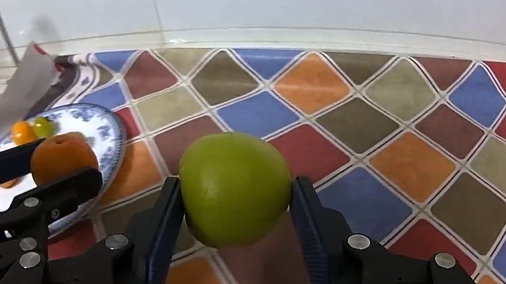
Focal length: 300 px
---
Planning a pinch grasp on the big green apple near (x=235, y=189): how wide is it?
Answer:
0.041 metres
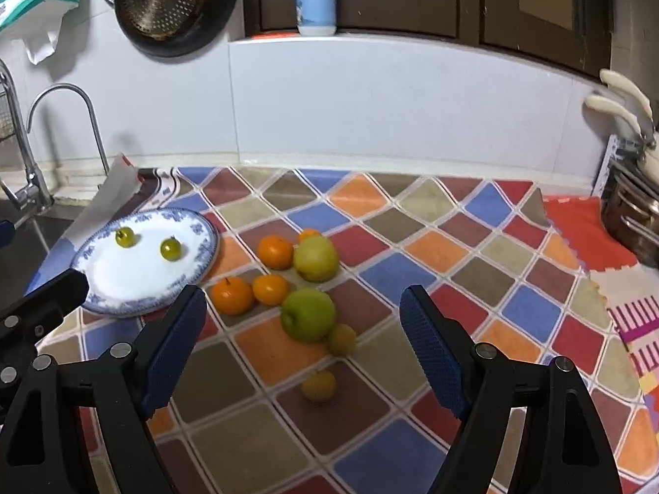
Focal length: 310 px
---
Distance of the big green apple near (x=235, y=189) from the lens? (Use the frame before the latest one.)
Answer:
0.100 metres
